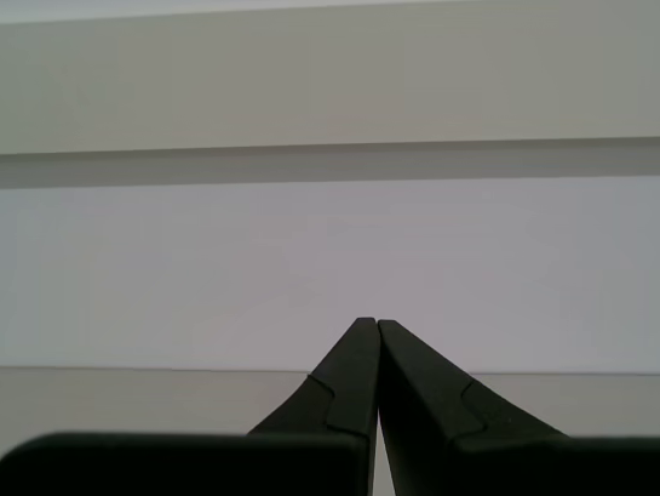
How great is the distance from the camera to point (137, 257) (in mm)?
544

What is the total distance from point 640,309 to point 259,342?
0.444 meters

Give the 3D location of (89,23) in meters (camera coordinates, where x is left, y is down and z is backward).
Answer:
(0.213, -0.198, -0.413)

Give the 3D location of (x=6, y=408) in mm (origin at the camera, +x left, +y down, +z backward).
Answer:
(382, 189, -550)

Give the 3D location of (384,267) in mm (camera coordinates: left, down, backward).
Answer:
(-61, 22, -526)

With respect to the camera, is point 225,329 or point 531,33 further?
point 225,329

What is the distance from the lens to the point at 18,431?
513 millimetres

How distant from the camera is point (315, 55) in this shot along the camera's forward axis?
16.19 inches

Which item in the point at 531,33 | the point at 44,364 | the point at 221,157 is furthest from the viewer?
the point at 44,364

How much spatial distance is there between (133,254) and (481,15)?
1.426 feet

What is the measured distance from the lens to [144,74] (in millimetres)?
429

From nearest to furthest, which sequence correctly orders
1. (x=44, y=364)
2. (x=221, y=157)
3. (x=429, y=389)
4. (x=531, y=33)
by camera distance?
1. (x=429, y=389)
2. (x=531, y=33)
3. (x=221, y=157)
4. (x=44, y=364)

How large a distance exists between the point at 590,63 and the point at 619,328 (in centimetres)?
30.5

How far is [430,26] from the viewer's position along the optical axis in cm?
39.6

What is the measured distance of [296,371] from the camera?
590 mm

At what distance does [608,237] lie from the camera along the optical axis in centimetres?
49.3

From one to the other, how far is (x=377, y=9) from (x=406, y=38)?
0.112ft

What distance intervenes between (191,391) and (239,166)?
27.8cm

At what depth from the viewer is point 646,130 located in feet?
1.380

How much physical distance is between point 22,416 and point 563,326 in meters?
0.634

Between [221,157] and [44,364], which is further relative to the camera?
[44,364]

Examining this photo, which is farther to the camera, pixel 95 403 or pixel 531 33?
pixel 95 403

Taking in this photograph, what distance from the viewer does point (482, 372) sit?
0.569m
